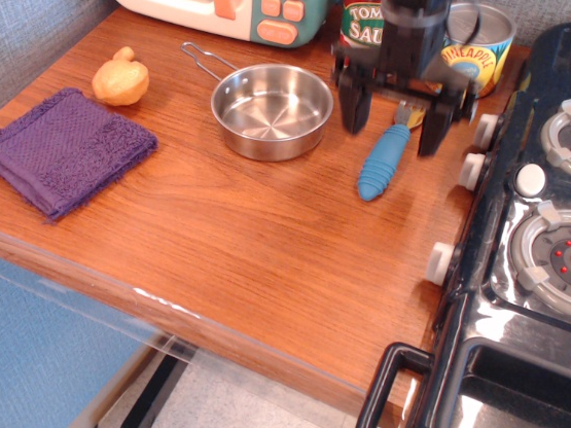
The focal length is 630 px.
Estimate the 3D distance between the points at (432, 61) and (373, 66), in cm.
3.9
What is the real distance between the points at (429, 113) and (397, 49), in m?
0.048
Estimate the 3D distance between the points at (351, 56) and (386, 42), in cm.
3.2
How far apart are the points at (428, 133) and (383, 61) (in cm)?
5.9
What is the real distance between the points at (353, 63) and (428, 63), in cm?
5.2
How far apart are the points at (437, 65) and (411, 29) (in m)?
0.043
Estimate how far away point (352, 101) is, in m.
0.442
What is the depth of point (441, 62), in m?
0.416
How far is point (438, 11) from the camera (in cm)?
37.6
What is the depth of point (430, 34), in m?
0.389
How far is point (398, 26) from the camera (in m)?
0.387
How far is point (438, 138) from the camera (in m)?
0.422
